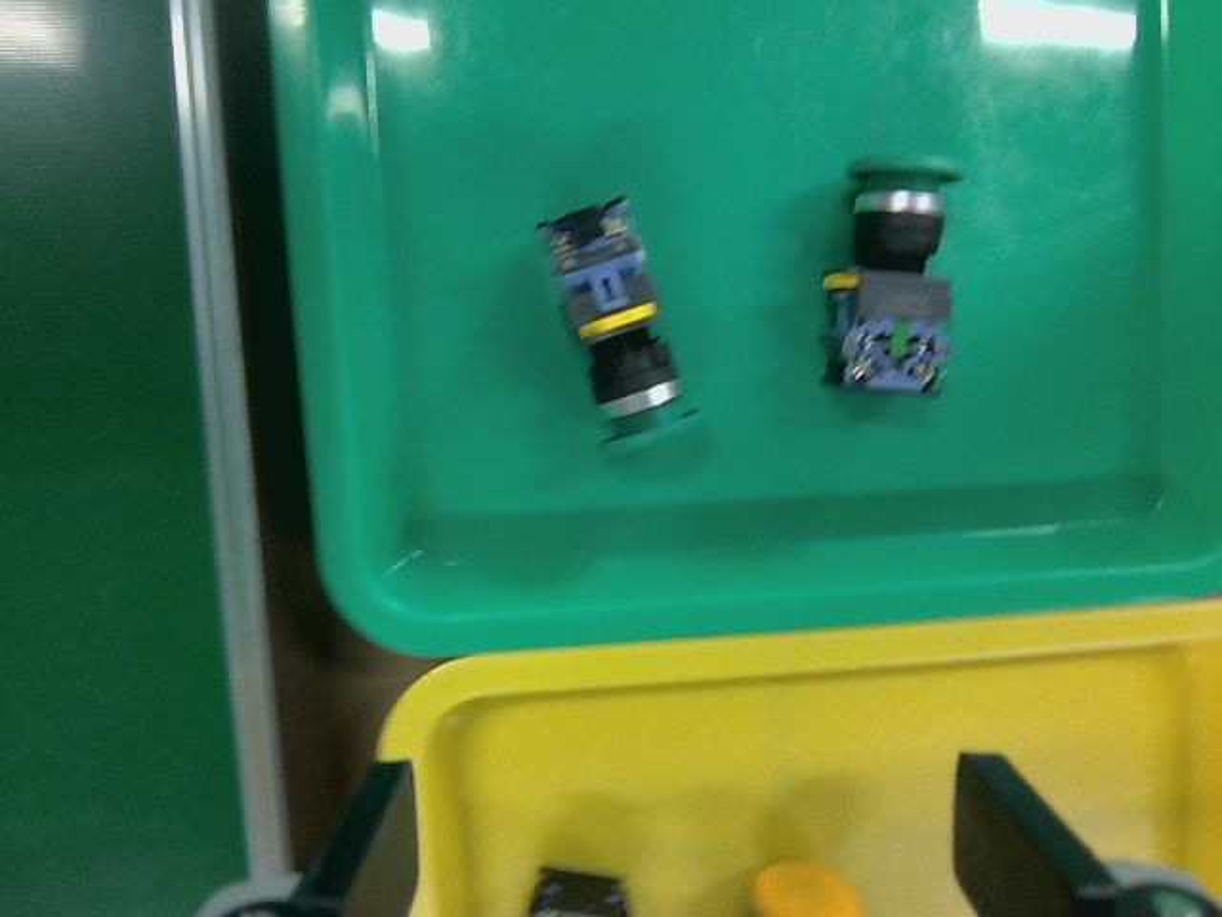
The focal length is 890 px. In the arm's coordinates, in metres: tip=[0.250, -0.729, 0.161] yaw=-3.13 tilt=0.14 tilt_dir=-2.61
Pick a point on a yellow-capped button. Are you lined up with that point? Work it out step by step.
Yellow-capped button: pixel (795, 887)
Going straight down, the gripper lands at: (604, 621)
Error right in the picture ≈ 0.068 m
Error up in the picture ≈ -0.104 m
Picture right, in the arm's axes = (cos(yaw), sin(yaw)) = (cos(-3.13), sin(-3.13)) = (-1.000, -0.012)
Picture up, in the arm's axes = (-sin(yaw), cos(yaw)) = (0.012, -1.000)
Move = error right * picture right + error up * picture up = 0.068 * (-1.000, -0.012) + (-0.104) * (0.012, -1.000) = (-0.069, 0.103) m
Goal = tip + move = (0.250, -0.729) + (-0.069, 0.103) = (0.181, -0.626) m
Distance to move = sqrt((-0.069)^2 + 0.103^2) = 0.124 m
Lined up (within 0.02 m)? 0.124 >= 0.02, so no
